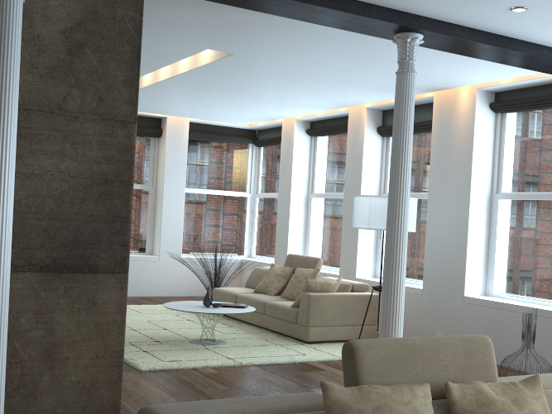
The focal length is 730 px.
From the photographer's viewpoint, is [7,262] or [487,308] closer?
[7,262]

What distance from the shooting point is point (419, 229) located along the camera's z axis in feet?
31.0

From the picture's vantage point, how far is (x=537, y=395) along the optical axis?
3177 millimetres

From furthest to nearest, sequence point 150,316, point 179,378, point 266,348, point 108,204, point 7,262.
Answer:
point 150,316 > point 266,348 > point 179,378 > point 108,204 > point 7,262

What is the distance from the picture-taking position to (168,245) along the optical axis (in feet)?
40.1

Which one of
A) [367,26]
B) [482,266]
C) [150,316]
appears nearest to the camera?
[367,26]

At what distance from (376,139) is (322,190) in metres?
1.67

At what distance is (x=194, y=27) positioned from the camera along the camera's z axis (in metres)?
6.24

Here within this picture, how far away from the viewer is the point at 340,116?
36.2ft

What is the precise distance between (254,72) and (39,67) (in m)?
3.71

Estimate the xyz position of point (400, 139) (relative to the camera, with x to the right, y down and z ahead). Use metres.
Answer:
(0.96, -0.52, 5.65)

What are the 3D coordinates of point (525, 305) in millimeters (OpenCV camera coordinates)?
(2570, 1014, 7558)

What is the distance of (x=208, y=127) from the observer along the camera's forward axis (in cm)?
1284

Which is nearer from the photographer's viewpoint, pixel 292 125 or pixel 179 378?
pixel 179 378

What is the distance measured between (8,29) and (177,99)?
19.9 feet

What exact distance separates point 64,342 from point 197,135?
8266 mm

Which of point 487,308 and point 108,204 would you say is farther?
point 487,308

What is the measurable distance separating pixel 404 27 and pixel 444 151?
3382mm

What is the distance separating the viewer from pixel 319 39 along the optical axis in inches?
252

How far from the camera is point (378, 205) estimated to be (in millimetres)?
7792

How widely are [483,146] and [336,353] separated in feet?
9.41

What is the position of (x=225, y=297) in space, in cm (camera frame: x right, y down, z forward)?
(-70, 126, 1009)

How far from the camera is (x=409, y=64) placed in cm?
566
